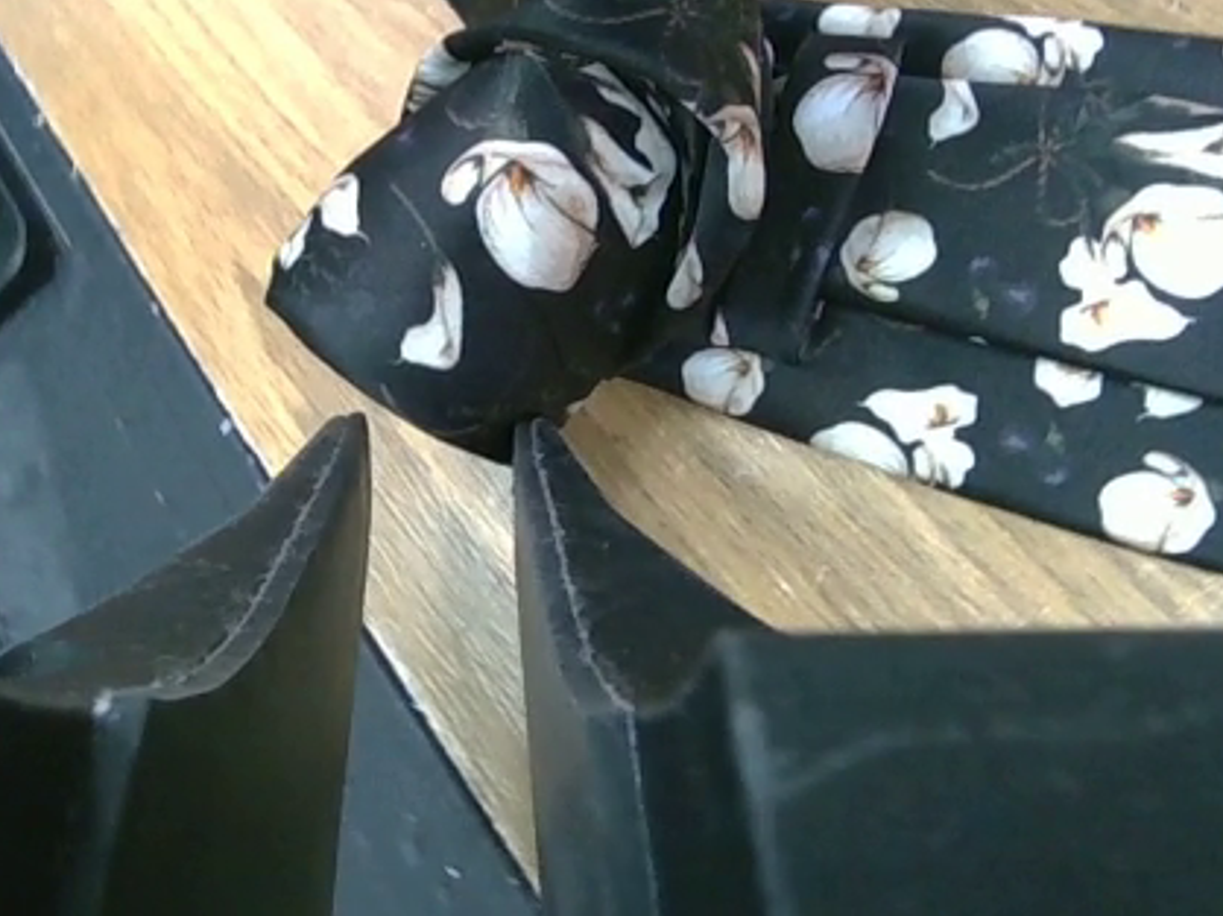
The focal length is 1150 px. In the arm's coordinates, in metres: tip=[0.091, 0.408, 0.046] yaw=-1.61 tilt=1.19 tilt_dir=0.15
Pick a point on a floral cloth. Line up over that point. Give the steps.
Floral cloth: pixel (1066, 273)
Where the gripper would land: (432, 447)
Gap right in the image ≈ 0.078 m
Gap up in the image ≈ 0.021 m
Image right, in the arm's axes = (cos(yaw), sin(yaw)) = (cos(-1.61), sin(-1.61)) = (-0.039, -0.999)
Image up, in the arm's axes = (-sin(yaw), cos(yaw)) = (0.999, -0.039)
Move = gap right * image right + gap up * image up = 0.078 * (-0.039, -0.999) + 0.021 * (0.999, -0.039) = (0.018, -0.079) m
Target = tip + move = (0.091, 0.408) + (0.018, -0.079) = (0.109, 0.329) m
Distance to move = sqrt(0.018^2 + (-0.079)^2) = 0.081 m
Already lined up (within 0.02 m)? 0.081 >= 0.02, so no
